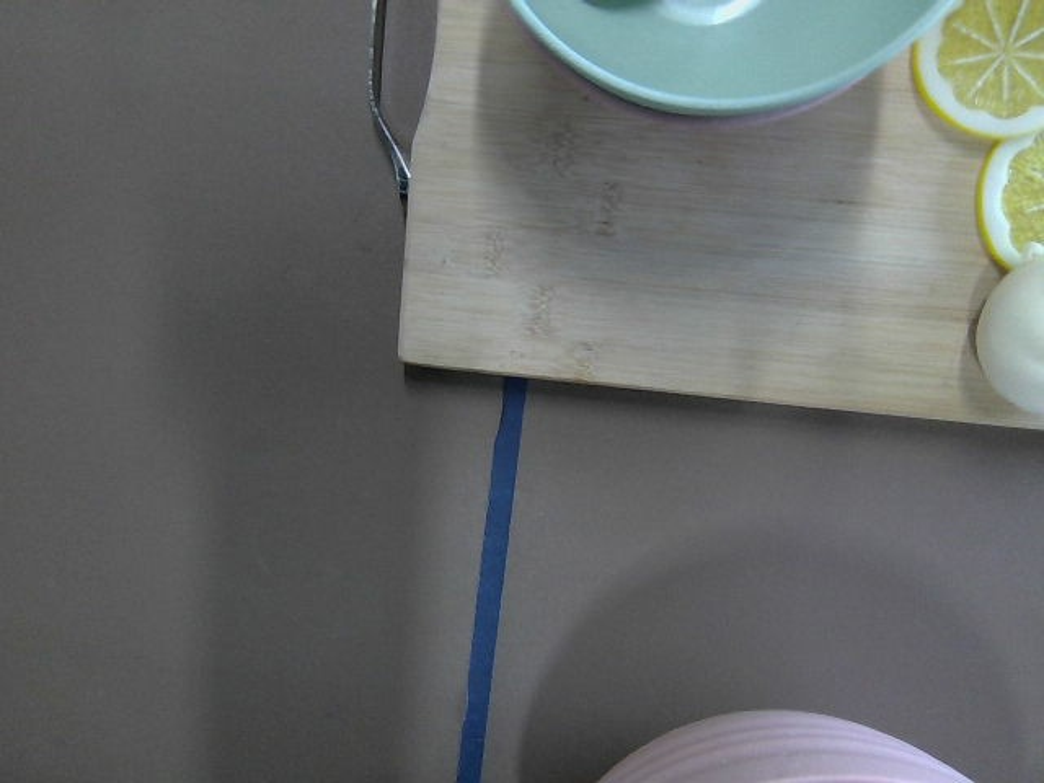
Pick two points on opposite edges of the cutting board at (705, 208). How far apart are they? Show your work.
True size ~ 20.0 cm
Opposite edges: (414, 178), (976, 237)
Size in pixels = sqrt((976 - 414)**2 + (237 - 178)**2) = 565 px
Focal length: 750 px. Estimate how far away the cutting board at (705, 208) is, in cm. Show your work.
Distance = focal length * true size / size in pixels = 750 * 20.0 / 565 = 26.5 cm
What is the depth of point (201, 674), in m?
0.313
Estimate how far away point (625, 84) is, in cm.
19.2
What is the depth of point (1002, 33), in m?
0.252
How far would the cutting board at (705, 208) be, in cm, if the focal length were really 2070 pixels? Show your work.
Distance = focal length * true size / size in pixels = 2070 * 20.0 / 565 = 73.3 cm
